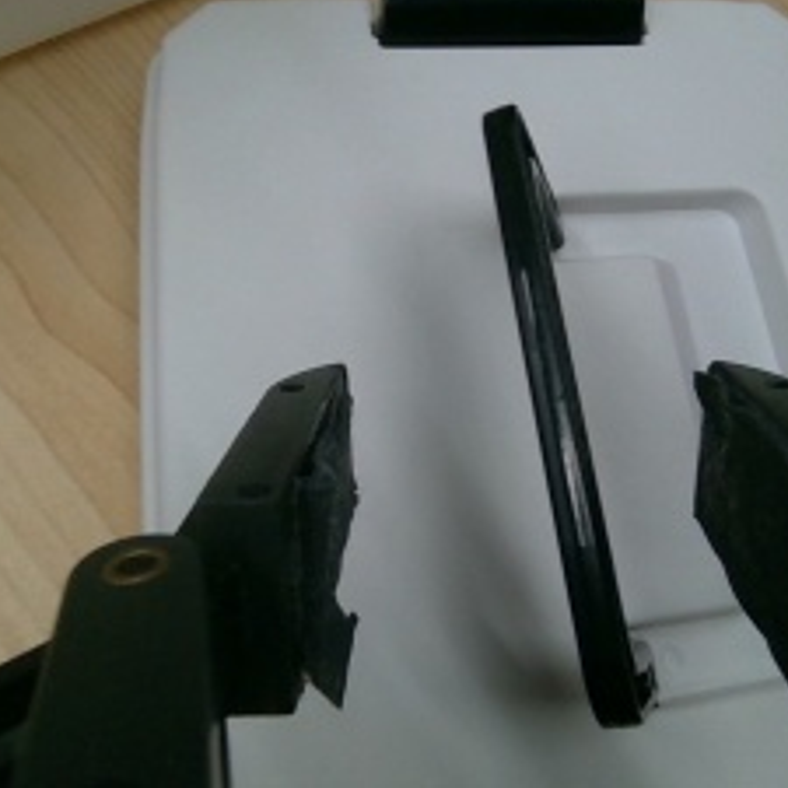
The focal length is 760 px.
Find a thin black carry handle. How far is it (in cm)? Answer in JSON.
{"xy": [618, 684], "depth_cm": 10.8}
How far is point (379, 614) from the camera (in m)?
0.139
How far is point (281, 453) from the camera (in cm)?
8.0
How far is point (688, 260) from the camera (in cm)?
18.1
